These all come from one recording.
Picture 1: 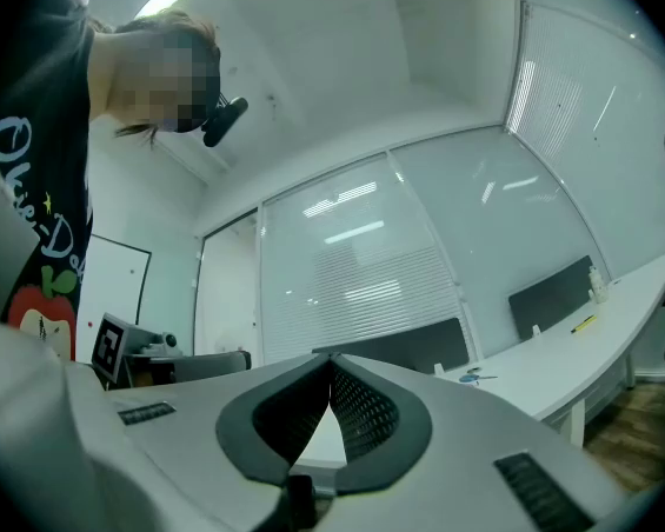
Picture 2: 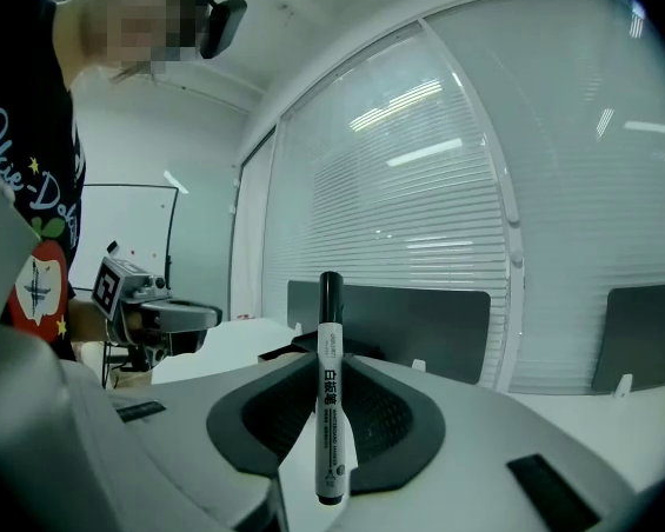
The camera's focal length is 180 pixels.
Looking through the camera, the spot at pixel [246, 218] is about 5.4 feet away.
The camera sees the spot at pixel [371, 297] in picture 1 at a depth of 3.3 feet.
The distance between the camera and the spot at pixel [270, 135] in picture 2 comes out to 4.6 feet.
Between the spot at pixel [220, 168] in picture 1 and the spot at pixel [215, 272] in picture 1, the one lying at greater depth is the spot at pixel [220, 168] in picture 1.
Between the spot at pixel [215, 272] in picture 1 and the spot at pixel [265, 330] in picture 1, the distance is 3.0 feet.
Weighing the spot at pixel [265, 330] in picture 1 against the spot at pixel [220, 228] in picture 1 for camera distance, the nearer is the spot at pixel [265, 330] in picture 1.
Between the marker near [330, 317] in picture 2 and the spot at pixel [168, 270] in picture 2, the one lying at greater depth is the spot at pixel [168, 270] in picture 2.
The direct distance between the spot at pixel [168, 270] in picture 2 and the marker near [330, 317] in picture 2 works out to 5.3 feet.
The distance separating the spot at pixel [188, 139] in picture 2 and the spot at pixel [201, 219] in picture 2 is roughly 3.3 feet.
